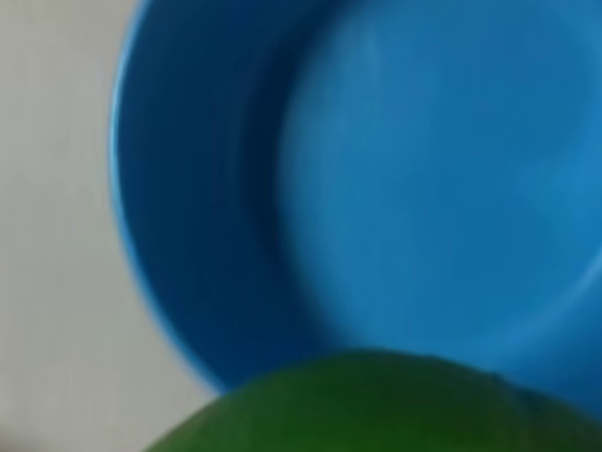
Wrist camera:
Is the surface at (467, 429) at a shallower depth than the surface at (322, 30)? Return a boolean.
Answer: true
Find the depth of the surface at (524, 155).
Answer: 0.222m
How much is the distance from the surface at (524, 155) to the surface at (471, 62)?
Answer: 0.023m
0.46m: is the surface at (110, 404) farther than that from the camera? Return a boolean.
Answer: false
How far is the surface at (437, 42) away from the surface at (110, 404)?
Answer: 0.114m
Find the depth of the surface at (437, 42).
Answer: 0.223m
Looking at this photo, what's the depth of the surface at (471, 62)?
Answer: 0.223m
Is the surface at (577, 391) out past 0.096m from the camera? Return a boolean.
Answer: true
